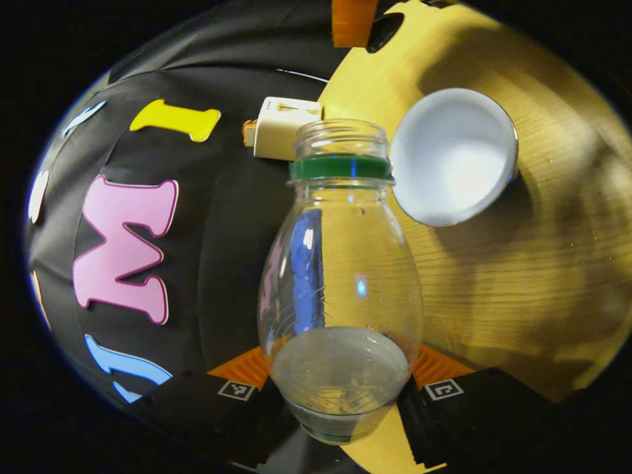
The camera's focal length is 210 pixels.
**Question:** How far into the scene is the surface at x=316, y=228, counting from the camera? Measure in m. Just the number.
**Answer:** 0.070

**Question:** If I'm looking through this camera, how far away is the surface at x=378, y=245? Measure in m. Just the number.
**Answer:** 0.069

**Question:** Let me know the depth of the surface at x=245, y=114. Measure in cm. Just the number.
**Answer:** 49.1

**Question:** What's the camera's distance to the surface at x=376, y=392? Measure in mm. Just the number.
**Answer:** 59

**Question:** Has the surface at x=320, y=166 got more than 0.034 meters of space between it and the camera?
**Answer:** Yep.

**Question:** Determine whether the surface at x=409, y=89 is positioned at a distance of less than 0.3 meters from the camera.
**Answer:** Yep.

